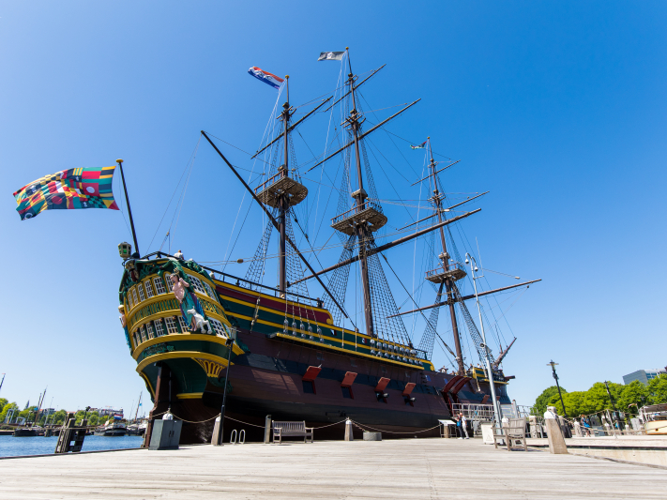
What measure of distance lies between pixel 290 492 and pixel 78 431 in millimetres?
8672

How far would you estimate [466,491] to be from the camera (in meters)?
3.30

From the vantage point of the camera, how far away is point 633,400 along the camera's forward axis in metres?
58.9

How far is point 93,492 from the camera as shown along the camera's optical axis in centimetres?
304

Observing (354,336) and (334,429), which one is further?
(354,336)

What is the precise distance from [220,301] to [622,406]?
7369 cm

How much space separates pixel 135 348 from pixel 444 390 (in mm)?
21674

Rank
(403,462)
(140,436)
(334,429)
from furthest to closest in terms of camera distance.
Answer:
(140,436)
(334,429)
(403,462)

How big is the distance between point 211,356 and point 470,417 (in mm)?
21845

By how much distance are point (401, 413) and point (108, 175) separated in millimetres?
19697

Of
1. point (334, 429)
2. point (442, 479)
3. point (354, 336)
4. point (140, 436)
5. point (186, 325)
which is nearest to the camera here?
point (442, 479)

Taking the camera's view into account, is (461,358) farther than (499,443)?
Yes

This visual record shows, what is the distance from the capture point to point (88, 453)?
26.3ft

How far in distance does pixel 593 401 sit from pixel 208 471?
85841 mm

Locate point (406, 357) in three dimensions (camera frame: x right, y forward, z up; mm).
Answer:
(4899, 23818, -7319)

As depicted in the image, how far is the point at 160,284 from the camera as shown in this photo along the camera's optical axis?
14228 millimetres

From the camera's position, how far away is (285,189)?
82.4 ft

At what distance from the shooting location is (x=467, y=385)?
3107cm

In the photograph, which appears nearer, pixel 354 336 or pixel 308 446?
pixel 308 446

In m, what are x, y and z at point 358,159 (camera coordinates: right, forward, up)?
(2.26, 32.14, 8.17)

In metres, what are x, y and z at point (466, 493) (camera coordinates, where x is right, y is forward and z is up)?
(1.17, 3.13, -2.16)

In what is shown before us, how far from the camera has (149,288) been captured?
14.5 meters

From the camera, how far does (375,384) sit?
20725 mm
